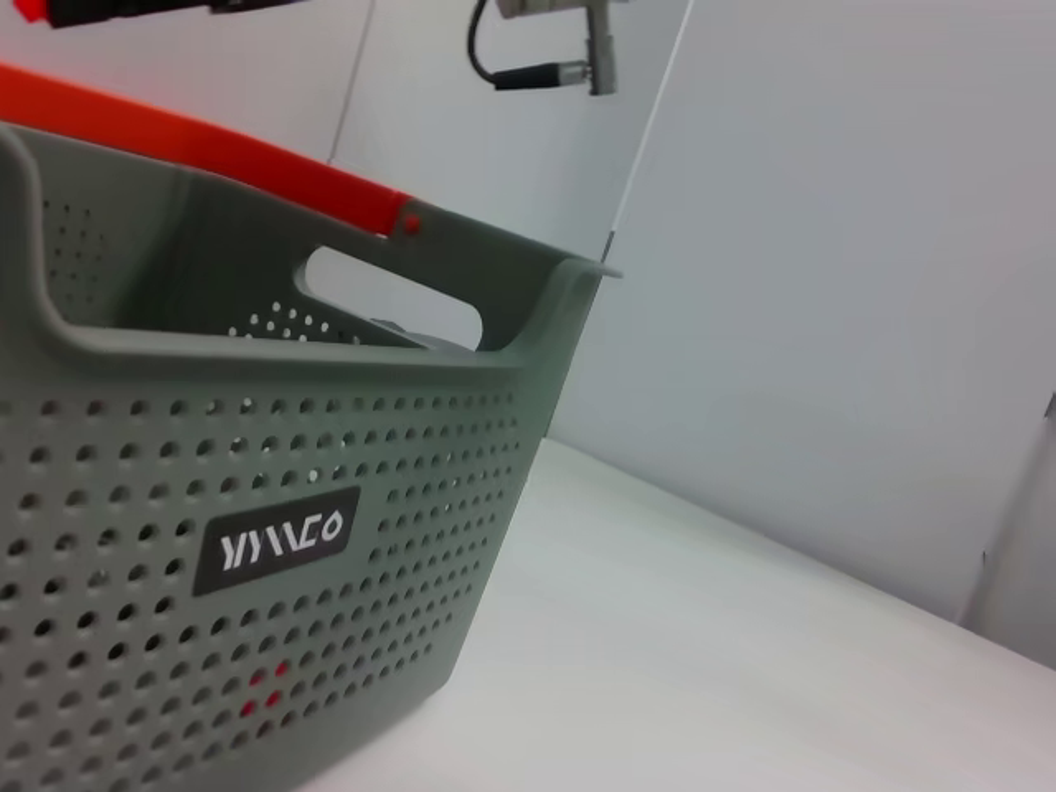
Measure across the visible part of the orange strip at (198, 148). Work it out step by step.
Actual size: about 2.2 cm
Endpoints: (193, 167), (206, 125)
Apparent size = sqrt((206 - 193)^2 + (167 - 125)^2) = 44 px
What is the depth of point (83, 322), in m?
0.49
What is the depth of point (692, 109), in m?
0.91
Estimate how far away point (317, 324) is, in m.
0.50
